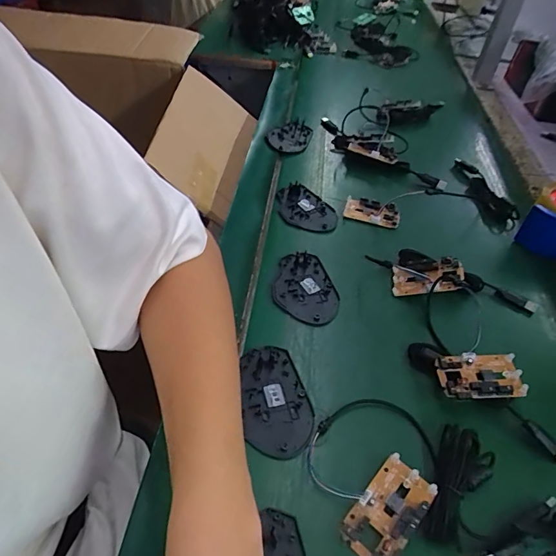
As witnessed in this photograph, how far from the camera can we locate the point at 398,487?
0.35 m

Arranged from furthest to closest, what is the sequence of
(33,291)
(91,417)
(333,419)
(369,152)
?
1. (369,152)
2. (333,419)
3. (91,417)
4. (33,291)

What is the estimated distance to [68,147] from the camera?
0.23 m

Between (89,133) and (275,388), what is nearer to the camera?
(89,133)

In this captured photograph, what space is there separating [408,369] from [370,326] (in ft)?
0.21

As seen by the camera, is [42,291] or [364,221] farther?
[364,221]

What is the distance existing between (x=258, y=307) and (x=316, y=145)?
39.1 centimetres

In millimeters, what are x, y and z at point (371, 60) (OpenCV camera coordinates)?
(249, -578, 1126)

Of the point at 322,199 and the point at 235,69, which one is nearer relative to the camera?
the point at 322,199

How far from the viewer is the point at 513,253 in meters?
0.61

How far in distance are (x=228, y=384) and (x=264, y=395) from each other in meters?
0.11

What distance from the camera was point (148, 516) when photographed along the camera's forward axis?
313 mm

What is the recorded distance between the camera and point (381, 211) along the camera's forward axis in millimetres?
628

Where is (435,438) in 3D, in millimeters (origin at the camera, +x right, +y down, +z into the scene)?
(142, 146, 384)

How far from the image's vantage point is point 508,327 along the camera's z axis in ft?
1.68

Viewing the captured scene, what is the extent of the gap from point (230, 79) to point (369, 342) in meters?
0.93

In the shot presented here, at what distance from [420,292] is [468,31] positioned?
1.28 m

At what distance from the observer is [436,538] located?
332 mm

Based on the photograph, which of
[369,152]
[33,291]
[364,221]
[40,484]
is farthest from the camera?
[369,152]

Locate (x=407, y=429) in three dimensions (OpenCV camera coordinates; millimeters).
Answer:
(120, 140, 392)

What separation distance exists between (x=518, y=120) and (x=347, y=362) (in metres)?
0.78

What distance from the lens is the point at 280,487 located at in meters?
0.35

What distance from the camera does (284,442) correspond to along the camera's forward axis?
1.221ft
